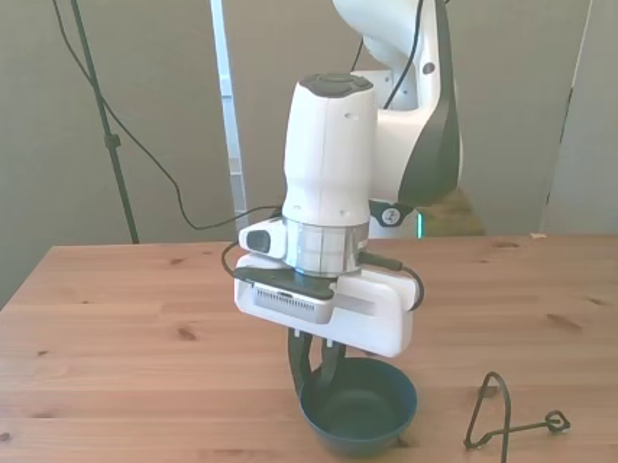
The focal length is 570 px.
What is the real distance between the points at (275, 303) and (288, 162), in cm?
15.7
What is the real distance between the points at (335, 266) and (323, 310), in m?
0.057
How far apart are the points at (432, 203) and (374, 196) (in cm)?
6.1
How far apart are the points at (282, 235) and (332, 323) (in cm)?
10.4
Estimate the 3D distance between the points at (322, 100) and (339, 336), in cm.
23.1
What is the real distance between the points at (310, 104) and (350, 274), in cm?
16.4
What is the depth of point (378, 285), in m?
0.539
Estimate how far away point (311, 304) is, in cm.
58.4
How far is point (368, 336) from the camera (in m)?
0.560
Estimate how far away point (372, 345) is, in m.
0.561
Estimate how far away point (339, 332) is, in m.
0.576
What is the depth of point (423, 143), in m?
0.566
